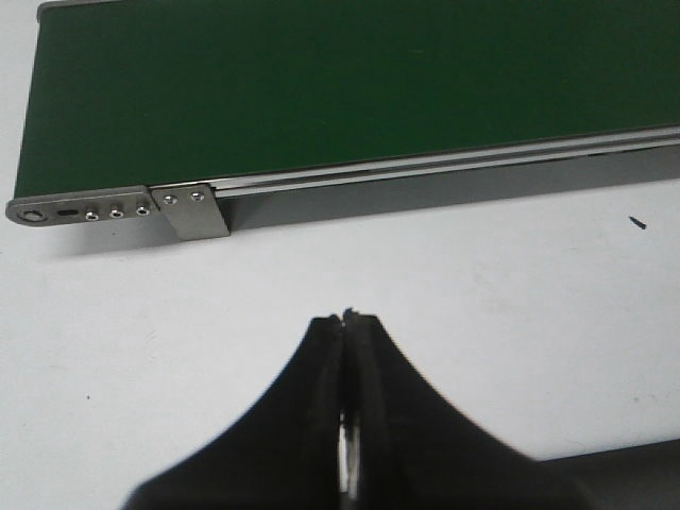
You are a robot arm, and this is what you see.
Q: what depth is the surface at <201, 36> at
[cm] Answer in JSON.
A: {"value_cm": 35.6}
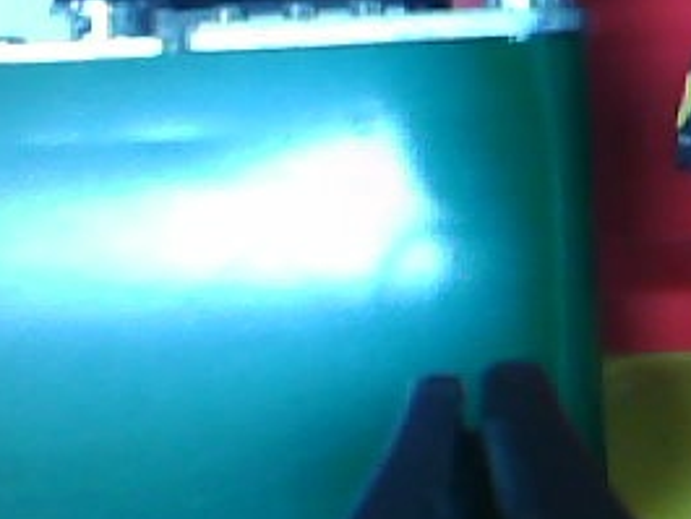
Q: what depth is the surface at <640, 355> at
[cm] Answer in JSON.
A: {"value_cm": 31.7}
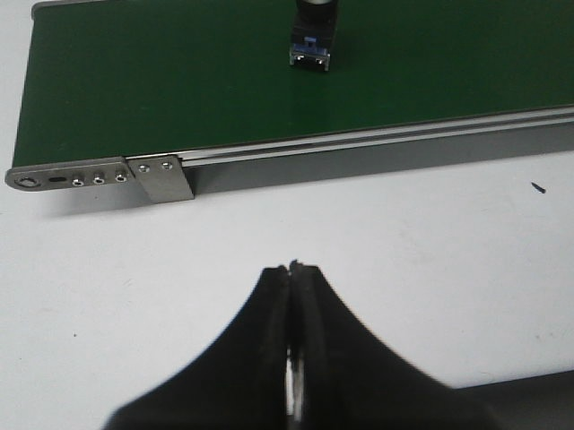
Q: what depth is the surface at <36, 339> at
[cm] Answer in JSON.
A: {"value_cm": 32.0}
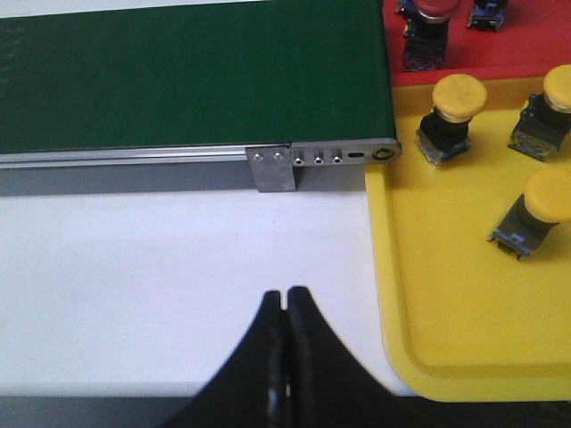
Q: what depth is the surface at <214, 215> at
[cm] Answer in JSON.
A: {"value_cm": 38.2}
